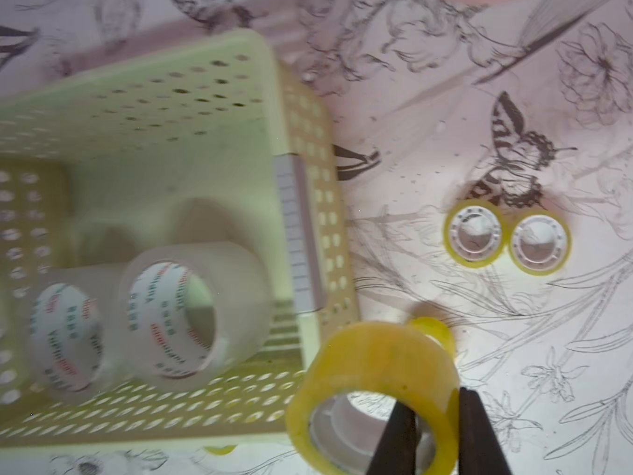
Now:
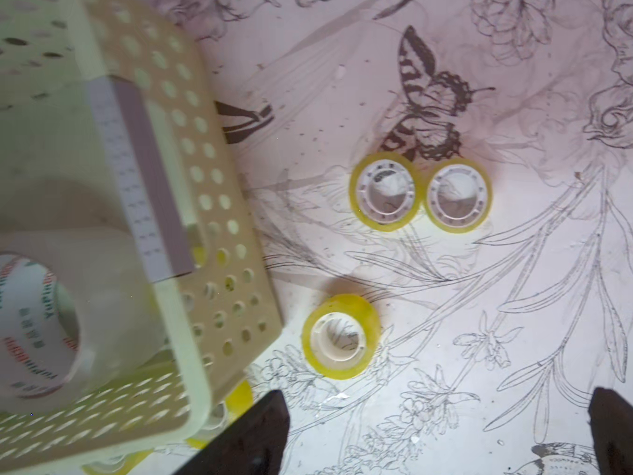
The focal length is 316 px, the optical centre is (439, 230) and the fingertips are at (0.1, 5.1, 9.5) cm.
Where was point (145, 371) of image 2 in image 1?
[245, 367]
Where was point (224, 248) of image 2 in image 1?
[333, 281]
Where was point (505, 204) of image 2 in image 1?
[580, 252]
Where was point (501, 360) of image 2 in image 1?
[566, 394]
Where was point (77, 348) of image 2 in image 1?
[207, 343]
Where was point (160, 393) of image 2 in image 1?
[268, 392]
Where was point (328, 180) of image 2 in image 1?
[421, 217]
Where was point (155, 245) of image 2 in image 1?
[305, 285]
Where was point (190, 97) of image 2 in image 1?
[322, 153]
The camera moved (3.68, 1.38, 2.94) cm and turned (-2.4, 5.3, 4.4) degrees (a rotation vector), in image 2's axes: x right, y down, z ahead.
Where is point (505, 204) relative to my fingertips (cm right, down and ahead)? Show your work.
Match in image 1: (580, 252)
Lens distortion: small
Corrected for the turn = (580, 252) rotated by (2.4, -5.3, -4.4) degrees = (547, 229)
Shift in x = 547 - 505 = 42 px
Pixels from centre = 547 - 439 = 108 px
Depth = (focal length · move right - pixels from centre · move ahead) / shift = (316 · 3.68 - 108 · 2.94) / 42 = (1162.88 - 317.52) / 42 = 845.36 / 42 = 20.1 cm
Right of the camera = (x - centre x) · depth / focal length = (505 - 439) · 20.1 / 316 = 4.2 cm
Down from the camera = (y - centre y) · depth / focal length = (204 - 230) · 20.1 / 316 = -1.7 cm
Offset = (right, down, depth) - fingertips = (4.2, -1.7, 20.1) - (0.1, 5.1, 9.5) = (4.1, -6.8, 10.6) cm
Is that point where the fingertips would close? no
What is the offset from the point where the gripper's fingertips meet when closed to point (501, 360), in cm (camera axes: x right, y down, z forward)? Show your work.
Match in image 1: (566, 394)
Lens distortion: small
Corrected for the turn = (566, 394) rotated by (2.4, -5.3, -4.4) degrees = (542, 364)
Shift in x = 542 - 501 = 41 px
Pixels from centre = 542 - 439 = 103 px
Depth = (focal length · move right - pixels from centre · move ahead) / shift = (316 · 3.68 - 103 · 2.94) / 41 = (1162.88 - 302.82) / 41 = 860.06 / 41 = 21.0 cm
Right of the camera ≈ 4.1 cm
Down from the camera ≈ 8.0 cm
Offset = (right, down, depth) - fingertips = (4.1, 8.0, 21.0) - (0.1, 5.1, 9.5) = (4.0, 2.9, 11.5) cm
Is that point where the fingertips would close? no
